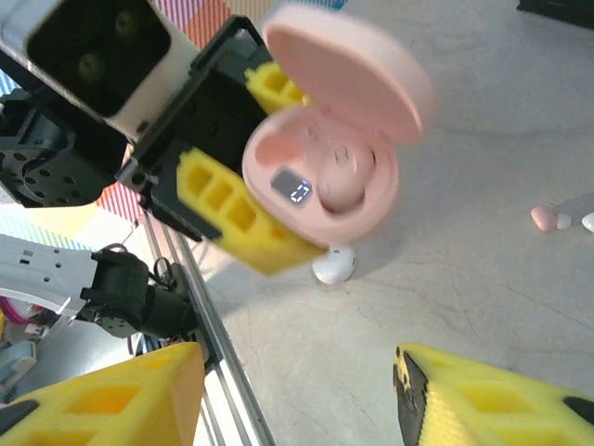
From the spot where the gripper fingertips meet, where is the lid? I want three numbers in cm, along the camera axes x right, y forward, z up. -> (1.3, -0.2, 7.4)
Taking the point where the gripper's fingers meet when closed as the origin, give the x, y, z location of the pink earbud in cm along the camera axes, x right, y forward, z up. -> (1.4, 1.5, 5.1)
